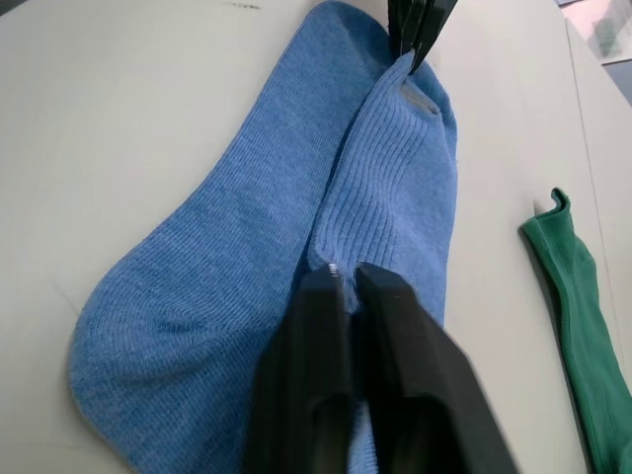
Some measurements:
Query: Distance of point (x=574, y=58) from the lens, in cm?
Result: about 50 cm
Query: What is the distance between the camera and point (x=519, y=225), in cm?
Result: about 24 cm
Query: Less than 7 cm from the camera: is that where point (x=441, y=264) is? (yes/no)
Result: no
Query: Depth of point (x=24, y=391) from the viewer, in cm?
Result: about 8 cm
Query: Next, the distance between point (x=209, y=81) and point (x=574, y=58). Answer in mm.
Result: about 557 mm
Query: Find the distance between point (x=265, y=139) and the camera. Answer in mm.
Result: about 129 mm
